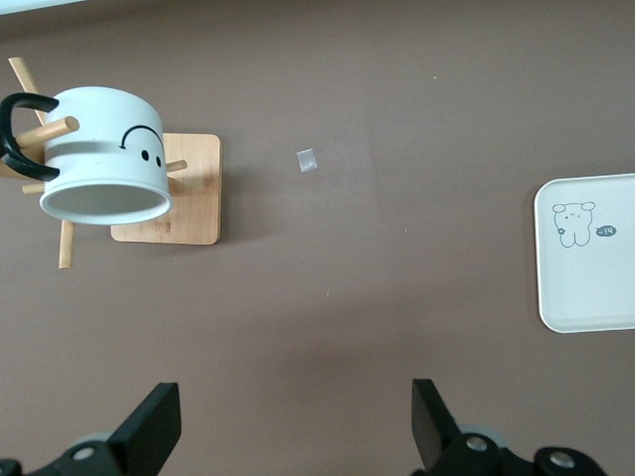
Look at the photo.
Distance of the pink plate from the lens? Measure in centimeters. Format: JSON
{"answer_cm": null}
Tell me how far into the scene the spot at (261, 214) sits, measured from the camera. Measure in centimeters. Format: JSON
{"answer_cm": 57.9}
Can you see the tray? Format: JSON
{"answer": true}
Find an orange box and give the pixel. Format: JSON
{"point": null}
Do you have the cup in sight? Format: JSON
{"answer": true}
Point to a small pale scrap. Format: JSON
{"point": [308, 162]}
